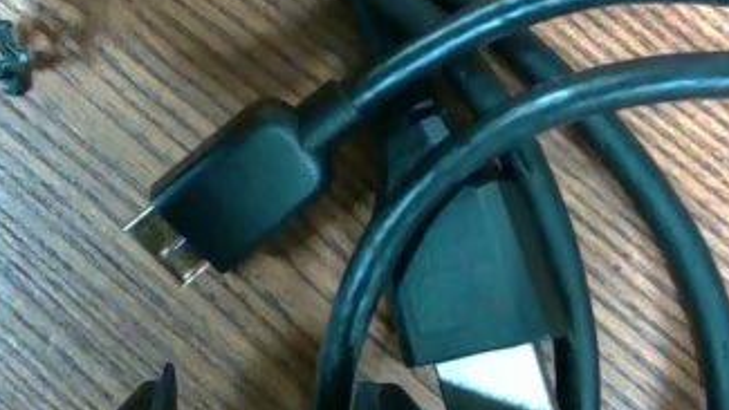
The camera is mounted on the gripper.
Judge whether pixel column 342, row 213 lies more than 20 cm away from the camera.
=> No
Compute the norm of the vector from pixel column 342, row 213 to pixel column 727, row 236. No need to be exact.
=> Estimated: 6 cm.
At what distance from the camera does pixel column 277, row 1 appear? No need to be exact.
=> Roughly 11 cm from the viewpoint.
